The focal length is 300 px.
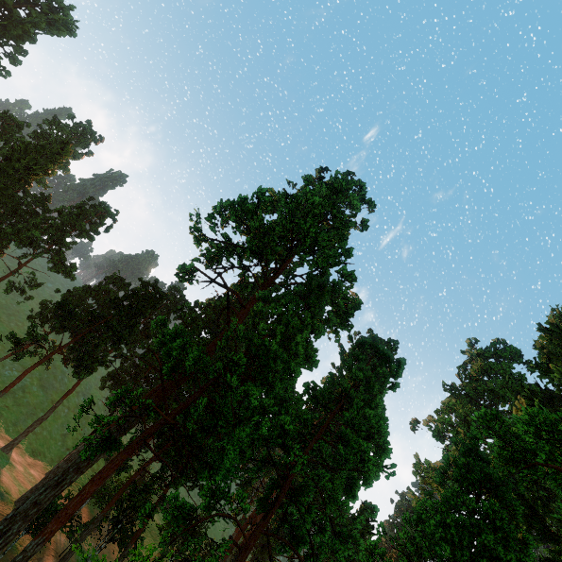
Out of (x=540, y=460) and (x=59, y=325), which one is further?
(x=59, y=325)

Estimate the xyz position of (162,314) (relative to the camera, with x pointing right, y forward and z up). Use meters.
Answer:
(-19.93, 51.50, -5.57)

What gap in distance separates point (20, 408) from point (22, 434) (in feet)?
41.0

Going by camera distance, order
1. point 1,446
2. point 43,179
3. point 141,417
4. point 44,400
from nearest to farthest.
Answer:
point 141,417, point 1,446, point 44,400, point 43,179

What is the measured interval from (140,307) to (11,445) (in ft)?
75.0

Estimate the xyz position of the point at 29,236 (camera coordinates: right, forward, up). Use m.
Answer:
(-35.25, 42.83, 6.27)

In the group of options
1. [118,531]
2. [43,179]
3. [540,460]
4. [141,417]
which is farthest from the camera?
[43,179]

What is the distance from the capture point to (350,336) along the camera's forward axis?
26751 millimetres

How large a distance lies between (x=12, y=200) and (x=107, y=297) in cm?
2002

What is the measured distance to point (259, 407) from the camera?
689 inches

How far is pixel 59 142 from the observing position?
5169 cm

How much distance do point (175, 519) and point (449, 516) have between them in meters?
13.8

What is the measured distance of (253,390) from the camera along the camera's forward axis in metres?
17.5

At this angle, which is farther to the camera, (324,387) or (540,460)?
(324,387)

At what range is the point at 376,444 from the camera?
2005 centimetres

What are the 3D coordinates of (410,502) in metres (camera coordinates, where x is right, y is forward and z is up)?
(29.73, 69.48, -50.81)

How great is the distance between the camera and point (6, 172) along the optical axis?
4550 cm

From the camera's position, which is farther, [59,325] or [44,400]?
[44,400]

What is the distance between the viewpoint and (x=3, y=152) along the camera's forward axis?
50.6m

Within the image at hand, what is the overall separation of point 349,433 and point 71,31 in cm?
9817

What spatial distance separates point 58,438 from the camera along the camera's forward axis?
2014 inches

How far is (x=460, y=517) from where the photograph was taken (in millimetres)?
14614

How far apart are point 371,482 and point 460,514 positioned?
6417mm
